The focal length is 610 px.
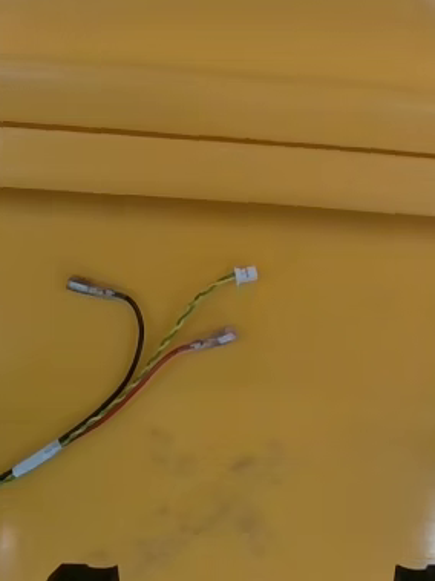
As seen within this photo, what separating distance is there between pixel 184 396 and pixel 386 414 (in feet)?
0.271

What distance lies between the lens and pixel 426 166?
15.5 centimetres

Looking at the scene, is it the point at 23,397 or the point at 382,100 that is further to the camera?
the point at 23,397

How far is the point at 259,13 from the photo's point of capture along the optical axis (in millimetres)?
204

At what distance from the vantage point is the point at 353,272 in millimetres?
228

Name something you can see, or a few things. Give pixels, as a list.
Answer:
- cable (121, 390)

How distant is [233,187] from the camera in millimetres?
158

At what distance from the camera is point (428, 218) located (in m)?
0.222

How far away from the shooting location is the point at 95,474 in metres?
0.252

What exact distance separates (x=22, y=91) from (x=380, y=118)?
3.56 inches

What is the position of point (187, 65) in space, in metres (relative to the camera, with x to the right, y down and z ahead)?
(-0.010, -0.078, 0.209)

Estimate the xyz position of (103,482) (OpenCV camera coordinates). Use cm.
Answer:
(-4.7, 7.9, 25.4)

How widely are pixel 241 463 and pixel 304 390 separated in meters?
0.041

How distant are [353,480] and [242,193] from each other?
15.0cm

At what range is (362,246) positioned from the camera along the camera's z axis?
0.225 meters

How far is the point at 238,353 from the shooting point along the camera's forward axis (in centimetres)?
23.7

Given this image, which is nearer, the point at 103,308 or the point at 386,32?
the point at 386,32

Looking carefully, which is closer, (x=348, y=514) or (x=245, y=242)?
(x=245, y=242)
